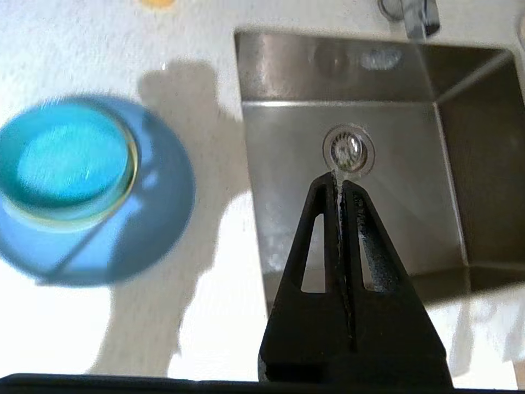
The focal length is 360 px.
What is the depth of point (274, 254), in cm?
68.3
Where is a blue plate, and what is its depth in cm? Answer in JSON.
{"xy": [94, 256], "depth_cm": 36.8}
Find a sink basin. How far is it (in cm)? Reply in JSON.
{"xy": [395, 114], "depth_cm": 81.2}
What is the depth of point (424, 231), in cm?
78.5
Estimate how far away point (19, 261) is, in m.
0.336
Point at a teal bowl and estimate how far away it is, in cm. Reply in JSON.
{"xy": [62, 154], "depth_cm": 35.0}
